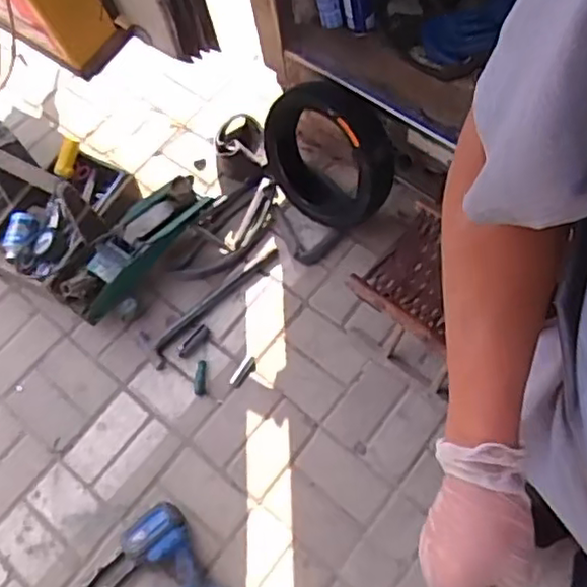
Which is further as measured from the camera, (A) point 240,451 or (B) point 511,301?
(A) point 240,451

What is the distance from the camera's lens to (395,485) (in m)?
1.304

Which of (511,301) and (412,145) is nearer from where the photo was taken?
(511,301)

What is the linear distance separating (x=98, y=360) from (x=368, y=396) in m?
0.590

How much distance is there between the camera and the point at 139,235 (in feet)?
4.831

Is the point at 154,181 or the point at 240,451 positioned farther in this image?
the point at 154,181

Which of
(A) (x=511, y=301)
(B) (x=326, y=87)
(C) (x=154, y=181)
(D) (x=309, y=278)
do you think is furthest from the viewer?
(C) (x=154, y=181)

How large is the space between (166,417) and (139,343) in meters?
0.172

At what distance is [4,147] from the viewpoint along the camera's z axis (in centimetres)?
147.5

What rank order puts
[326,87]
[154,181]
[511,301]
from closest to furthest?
[511,301], [326,87], [154,181]

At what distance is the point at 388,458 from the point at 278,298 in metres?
0.413

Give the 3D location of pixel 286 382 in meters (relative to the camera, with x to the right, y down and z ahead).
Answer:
(-0.015, 0.184, 1.405)

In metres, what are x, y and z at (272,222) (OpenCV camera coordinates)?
(-0.051, -0.172, 1.558)

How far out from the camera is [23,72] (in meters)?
1.616

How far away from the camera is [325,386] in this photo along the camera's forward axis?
4.570 feet

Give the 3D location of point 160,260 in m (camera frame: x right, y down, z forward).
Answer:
(-0.300, -0.079, 1.488)

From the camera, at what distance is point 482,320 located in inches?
16.83

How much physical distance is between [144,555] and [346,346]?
557mm

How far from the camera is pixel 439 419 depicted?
133.5 cm

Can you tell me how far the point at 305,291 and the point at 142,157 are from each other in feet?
1.857

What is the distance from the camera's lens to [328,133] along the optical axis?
1578mm

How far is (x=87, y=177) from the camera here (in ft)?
5.202

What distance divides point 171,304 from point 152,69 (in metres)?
0.632
